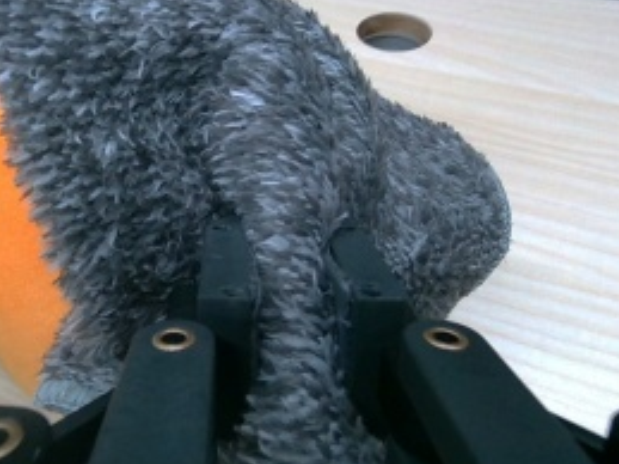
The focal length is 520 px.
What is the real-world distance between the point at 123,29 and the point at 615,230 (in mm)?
245

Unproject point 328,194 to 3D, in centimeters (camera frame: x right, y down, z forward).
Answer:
(0.3, -0.7, 9.7)

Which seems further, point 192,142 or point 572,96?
point 572,96

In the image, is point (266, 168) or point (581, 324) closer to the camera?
point (266, 168)

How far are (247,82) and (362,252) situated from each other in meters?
0.040

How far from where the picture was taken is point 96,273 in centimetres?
8.8

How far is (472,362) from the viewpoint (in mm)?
69

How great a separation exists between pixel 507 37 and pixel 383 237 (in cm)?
30.1

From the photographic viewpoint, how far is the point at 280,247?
88 millimetres

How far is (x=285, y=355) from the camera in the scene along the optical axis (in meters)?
0.079

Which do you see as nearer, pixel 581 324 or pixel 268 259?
pixel 268 259

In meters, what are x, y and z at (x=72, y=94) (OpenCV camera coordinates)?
(-0.042, -0.024, 0.086)

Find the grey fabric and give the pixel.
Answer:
[206, 116]

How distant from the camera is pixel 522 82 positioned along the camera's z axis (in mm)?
331

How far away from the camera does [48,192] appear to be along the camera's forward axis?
0.275 feet

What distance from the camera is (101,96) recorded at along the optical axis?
3.50 inches

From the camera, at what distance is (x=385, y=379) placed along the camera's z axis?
79 mm

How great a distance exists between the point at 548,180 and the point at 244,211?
0.228m
